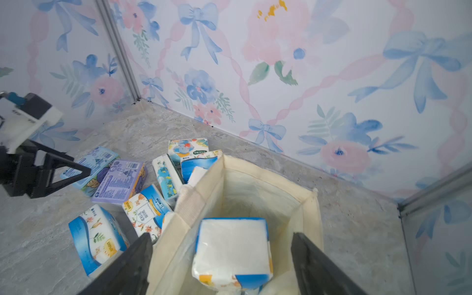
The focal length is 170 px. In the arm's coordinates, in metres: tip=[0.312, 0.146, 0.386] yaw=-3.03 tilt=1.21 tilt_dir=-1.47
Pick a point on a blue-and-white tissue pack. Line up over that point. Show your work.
Blue-and-white tissue pack: at (231, 265)
Spot straight below the gripper: (223, 275)
Error right in the picture ≈ 0.009 m
Error up in the picture ≈ 0.008 m
Picture right, in the arm's axes = (cos(yaw), sin(yaw)) = (cos(-3.03), sin(-3.03)) = (-0.994, -0.111)
Picture up, in the arm's axes = (-sin(yaw), cos(yaw)) = (0.111, -0.994)
Move = error right × picture right + error up × picture up = 0.009 × (-0.994, -0.111) + 0.008 × (0.111, -0.994) = (-0.008, -0.009) m
Goal = tip + move = (0.312, 0.146) + (-0.008, -0.009) = (0.304, 0.137) m
Length of the move = √((-0.008)² + (-0.009)²) = 0.012 m
Already lined up (within 0.02 m)? 0.012 < 0.02, so yes
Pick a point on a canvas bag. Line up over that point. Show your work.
Canvas bag: at (238, 189)
Spot straight below the gripper: (223, 275)
Error right in the picture ≈ 0.025 m
Error up in the picture ≈ 0.122 m
Picture right, in the arm's axes = (cos(yaw), sin(yaw)) = (cos(-3.03), sin(-3.03)) = (-0.994, -0.111)
Picture up, in the arm's axes = (-sin(yaw), cos(yaw)) = (0.111, -0.994)
Move = error right × picture right + error up × picture up = 0.025 × (-0.994, -0.111) + 0.122 × (0.111, -0.994) = (-0.011, -0.124) m
Goal = tip + move = (0.312, 0.146) + (-0.011, -0.124) = (0.301, 0.022) m
Length of the move = √((-0.011)² + (-0.124)²) = 0.124 m
Already lined up (within 0.02 m)? 0.124 ≥ 0.02, so no
